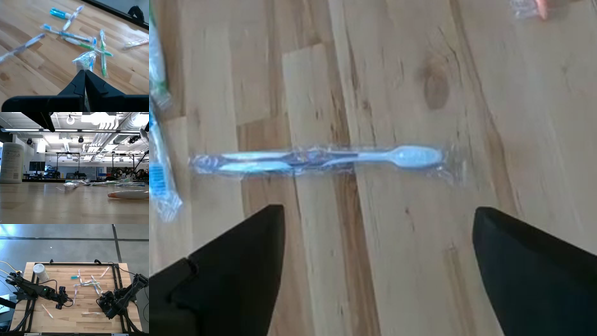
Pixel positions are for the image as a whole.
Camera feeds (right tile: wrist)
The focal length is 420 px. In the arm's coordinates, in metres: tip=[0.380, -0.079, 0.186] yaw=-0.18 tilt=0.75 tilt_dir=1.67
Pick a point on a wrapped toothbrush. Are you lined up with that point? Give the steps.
Wrapped toothbrush: at (315, 162)
Spot straight below the gripper: (428, 282)
Offset right in the picture ≈ -0.072 m
Offset up in the picture ≈ 0.083 m
Picture right, in the arm's axes = (cos(yaw), sin(yaw)) = (cos(-0.18), sin(-0.18)) = (0.984, -0.179)
Picture up, in the arm's axes = (-sin(yaw), cos(yaw)) = (0.179, 0.984)
Move = offset right · picture right + offset up · picture up = -0.072 · (0.984, -0.179) + 0.083 · (0.179, 0.984) = (-0.056, 0.095) m
New position = tip + move = (0.380, -0.079) + (-0.056, 0.095) = (0.324, 0.016) m
Distance to move = √((-0.056)² + 0.095²) = 0.110 m
Lined up (within 0.02 m)? 0.110 ≥ 0.02, so no
